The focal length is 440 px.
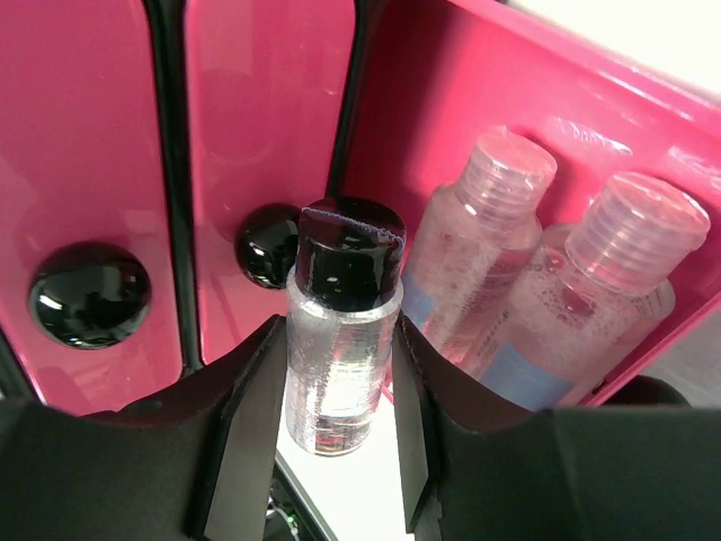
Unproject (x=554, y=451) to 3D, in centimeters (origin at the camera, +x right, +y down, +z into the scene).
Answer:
(1.4, 1.3, 3.3)

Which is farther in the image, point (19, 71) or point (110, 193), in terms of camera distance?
point (110, 193)

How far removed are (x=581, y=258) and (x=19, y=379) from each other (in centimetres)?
17.9

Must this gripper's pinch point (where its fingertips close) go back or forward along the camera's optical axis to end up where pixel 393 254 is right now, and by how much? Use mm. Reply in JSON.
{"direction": "back", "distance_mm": 37}

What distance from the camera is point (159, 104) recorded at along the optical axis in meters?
0.109

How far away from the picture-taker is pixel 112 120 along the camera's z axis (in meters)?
0.104

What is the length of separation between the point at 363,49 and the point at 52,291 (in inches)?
4.26

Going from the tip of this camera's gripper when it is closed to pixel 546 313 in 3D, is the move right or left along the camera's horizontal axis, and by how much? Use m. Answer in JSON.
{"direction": "right", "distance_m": 0.060}

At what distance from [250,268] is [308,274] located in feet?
0.130

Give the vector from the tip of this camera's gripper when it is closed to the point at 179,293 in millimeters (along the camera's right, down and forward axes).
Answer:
(-59, -11, 8)

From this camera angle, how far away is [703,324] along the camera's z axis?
136 millimetres

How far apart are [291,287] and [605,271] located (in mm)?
84

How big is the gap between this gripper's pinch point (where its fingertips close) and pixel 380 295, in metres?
0.035

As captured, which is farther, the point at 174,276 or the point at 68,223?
the point at 174,276

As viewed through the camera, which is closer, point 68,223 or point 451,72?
point 68,223

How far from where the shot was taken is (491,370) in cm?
14.6

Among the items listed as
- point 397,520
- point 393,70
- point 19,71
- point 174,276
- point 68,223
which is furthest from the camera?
point 397,520

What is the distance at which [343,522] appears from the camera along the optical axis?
1.415ft

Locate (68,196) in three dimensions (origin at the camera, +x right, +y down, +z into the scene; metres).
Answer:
(-0.074, -0.020, 0.110)

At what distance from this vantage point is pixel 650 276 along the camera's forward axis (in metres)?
0.109

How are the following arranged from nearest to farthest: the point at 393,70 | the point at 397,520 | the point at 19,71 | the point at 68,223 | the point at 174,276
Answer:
1. the point at 19,71
2. the point at 68,223
3. the point at 174,276
4. the point at 393,70
5. the point at 397,520

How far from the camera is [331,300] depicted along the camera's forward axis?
116 millimetres

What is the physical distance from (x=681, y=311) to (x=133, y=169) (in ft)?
0.481

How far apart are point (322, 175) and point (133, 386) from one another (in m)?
0.114

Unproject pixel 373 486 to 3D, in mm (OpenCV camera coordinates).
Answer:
(10, 169, 354)

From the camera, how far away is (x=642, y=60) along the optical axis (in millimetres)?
128

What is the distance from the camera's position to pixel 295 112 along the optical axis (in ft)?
0.425
